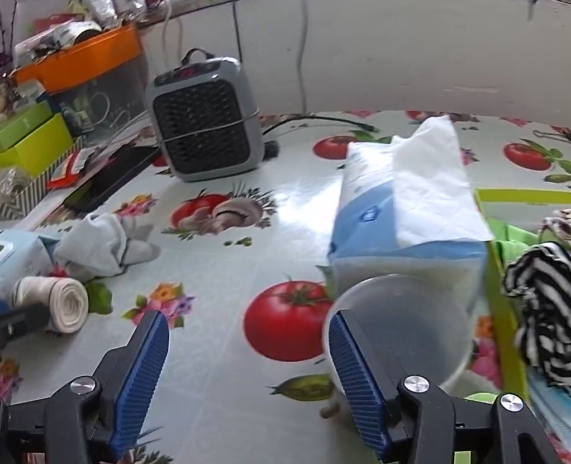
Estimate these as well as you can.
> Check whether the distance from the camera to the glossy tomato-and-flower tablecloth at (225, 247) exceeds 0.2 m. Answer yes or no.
yes
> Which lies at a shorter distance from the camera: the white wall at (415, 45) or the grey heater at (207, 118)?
The closer one is the grey heater.
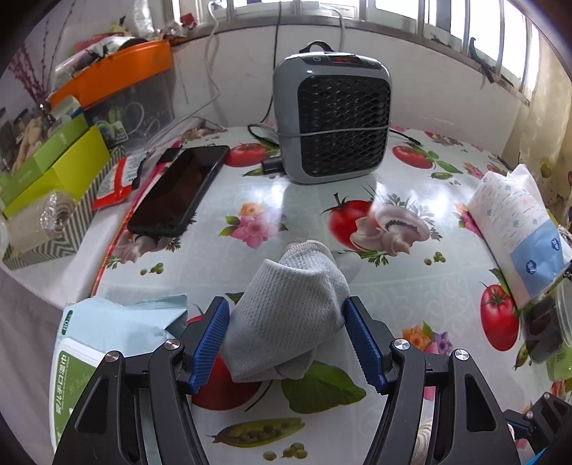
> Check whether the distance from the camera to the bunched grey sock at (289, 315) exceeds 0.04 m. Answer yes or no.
yes
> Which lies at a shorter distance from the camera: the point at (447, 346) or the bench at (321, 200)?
The closer one is the point at (447, 346).
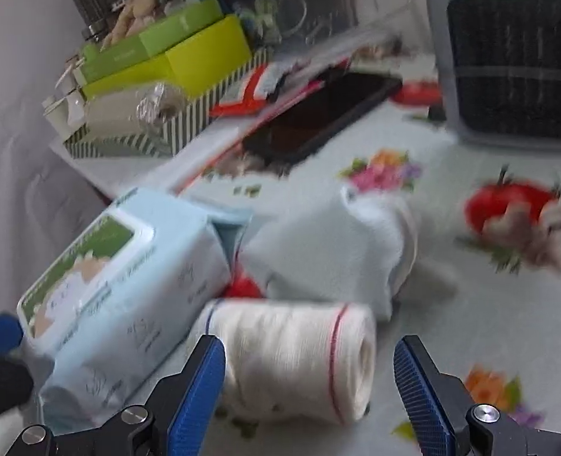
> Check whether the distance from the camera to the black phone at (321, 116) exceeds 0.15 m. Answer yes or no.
yes
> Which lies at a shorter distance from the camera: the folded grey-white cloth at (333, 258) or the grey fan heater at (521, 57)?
The closer one is the folded grey-white cloth.
